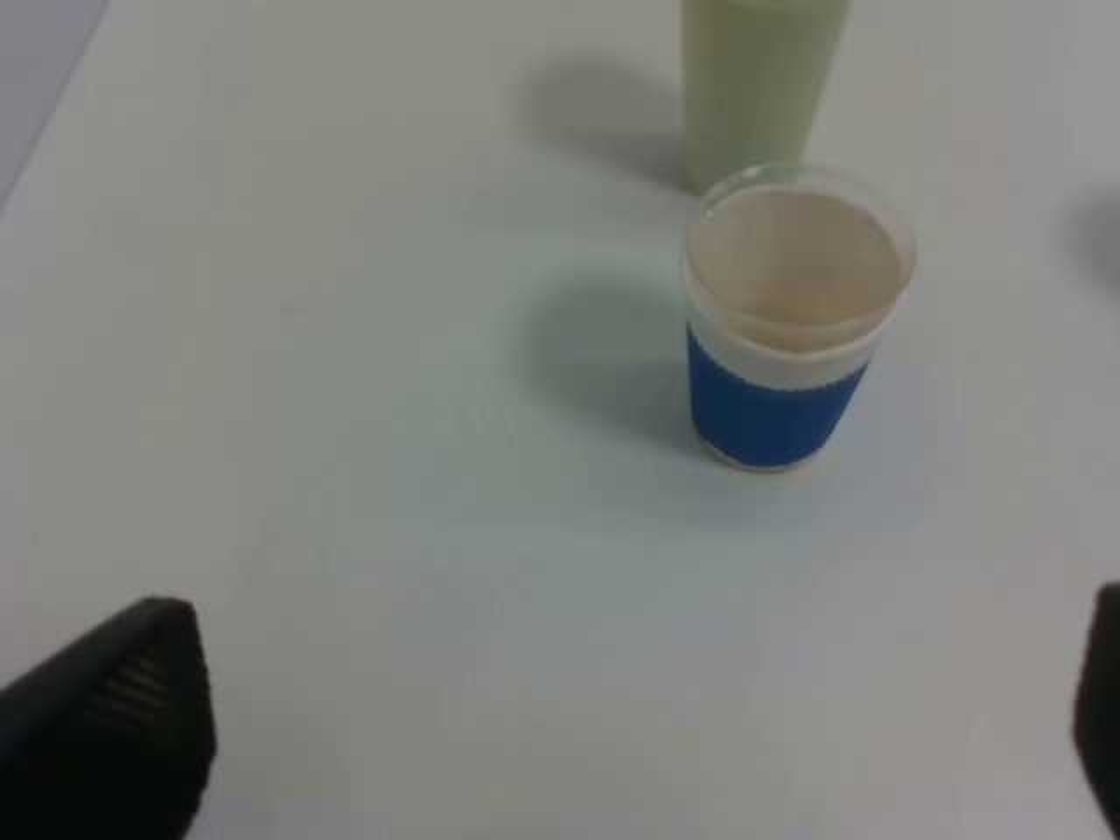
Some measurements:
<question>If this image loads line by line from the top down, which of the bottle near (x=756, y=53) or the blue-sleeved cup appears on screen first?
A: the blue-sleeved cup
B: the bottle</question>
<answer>B</answer>
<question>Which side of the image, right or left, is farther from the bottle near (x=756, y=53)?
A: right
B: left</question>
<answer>B</answer>
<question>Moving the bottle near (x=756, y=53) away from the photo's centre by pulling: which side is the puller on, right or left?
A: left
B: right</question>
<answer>B</answer>
